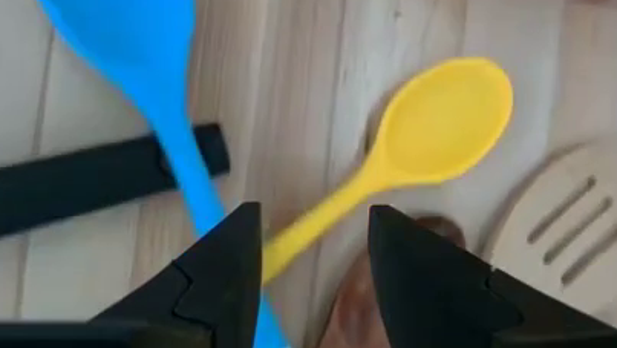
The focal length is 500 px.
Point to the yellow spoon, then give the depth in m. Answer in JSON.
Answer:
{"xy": [430, 137], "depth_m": 0.210}

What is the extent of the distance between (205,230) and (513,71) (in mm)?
151

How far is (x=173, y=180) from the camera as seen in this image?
195mm

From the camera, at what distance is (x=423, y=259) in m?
0.079

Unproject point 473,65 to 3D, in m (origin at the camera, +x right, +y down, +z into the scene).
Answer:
(0.068, -0.045, 0.208)

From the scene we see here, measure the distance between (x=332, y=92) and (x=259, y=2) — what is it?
1.96 inches

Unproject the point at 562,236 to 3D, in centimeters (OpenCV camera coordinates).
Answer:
(11.1, 2.7, 23.0)

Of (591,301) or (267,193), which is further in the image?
(591,301)

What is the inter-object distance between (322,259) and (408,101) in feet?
0.248

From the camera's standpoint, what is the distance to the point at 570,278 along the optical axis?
232mm

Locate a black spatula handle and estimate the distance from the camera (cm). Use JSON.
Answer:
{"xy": [48, 196], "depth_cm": 18.0}

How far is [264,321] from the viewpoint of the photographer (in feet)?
0.615

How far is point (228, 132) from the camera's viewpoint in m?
0.209

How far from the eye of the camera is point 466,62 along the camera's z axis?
0.208 m

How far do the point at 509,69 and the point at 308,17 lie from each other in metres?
0.092

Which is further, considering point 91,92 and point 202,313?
point 91,92

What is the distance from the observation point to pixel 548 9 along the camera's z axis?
0.226m

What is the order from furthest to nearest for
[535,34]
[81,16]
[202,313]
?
[535,34], [81,16], [202,313]

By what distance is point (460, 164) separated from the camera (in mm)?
212
